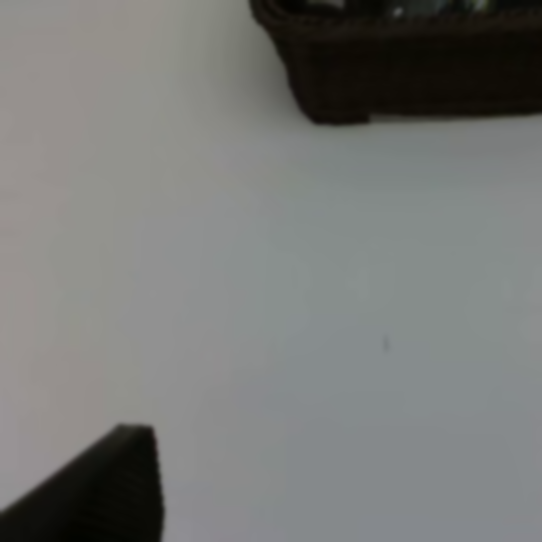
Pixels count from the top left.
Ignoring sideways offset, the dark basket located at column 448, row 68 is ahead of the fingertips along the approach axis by 0.42 m.
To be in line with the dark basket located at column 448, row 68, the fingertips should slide 0.06 m to the right.
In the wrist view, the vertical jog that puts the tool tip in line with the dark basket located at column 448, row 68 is 0.02 m up.
